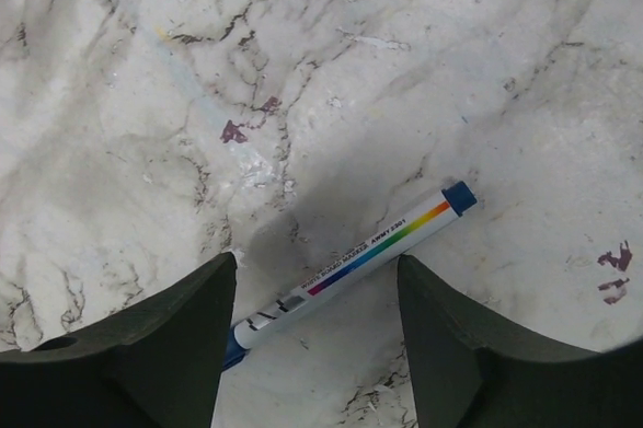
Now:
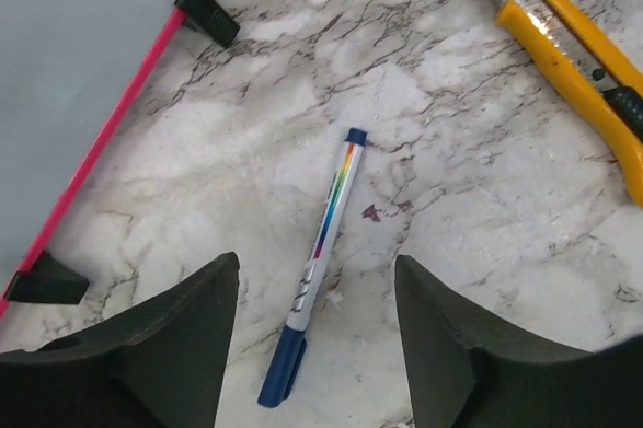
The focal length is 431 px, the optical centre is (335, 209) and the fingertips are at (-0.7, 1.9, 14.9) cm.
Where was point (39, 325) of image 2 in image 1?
out of view
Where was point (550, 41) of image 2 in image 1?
out of view
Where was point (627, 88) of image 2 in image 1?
out of view
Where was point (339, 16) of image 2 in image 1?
out of view
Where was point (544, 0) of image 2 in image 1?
out of view
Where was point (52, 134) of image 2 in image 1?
out of view
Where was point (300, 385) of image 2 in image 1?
[242, 368]
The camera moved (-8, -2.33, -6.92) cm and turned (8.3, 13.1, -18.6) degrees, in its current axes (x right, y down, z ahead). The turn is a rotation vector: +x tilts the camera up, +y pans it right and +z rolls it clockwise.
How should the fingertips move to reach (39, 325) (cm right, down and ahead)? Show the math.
Match in image 1: out of view, so can't triangulate
Depth by eye ≈ 21.5 cm
Right of the camera ≈ -15.0 cm
Down from the camera ≈ 5.9 cm
Offset = (right, down, depth) − fingertips = (-15.0, 5.9, 21.5) − (-0.7, 1.9, 14.9) = (-14.3, 4.0, 6.6) cm
Between the fingers? no
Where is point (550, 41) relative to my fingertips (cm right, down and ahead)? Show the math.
Match in image 1: out of view, so can't triangulate
Depth by eye ≈ 19.2 cm
Right of the camera ≈ 9.7 cm
Down from the camera ≈ -7.6 cm
Offset = (right, down, depth) − fingertips = (9.7, -7.6, 19.2) − (-0.7, 1.9, 14.9) = (10.4, -9.5, 4.3) cm
Between the fingers? no
